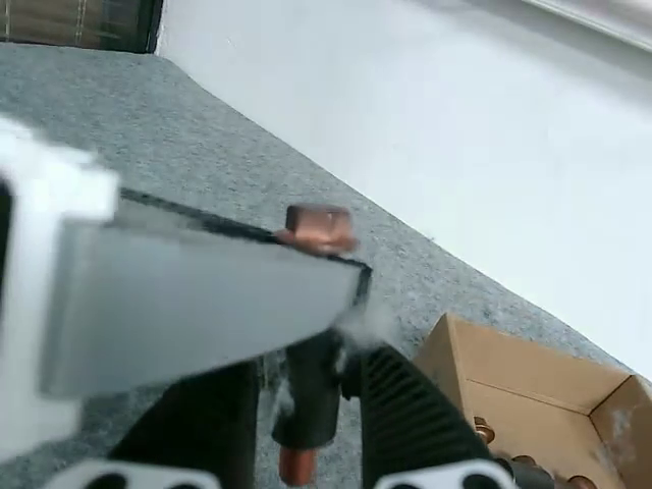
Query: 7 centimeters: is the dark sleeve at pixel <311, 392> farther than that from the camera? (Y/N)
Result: Y
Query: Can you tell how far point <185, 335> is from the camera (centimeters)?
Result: 7.3 centimeters
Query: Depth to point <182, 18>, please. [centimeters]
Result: 64.8 centimeters
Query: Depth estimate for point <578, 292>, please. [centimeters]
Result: 44.6 centimeters
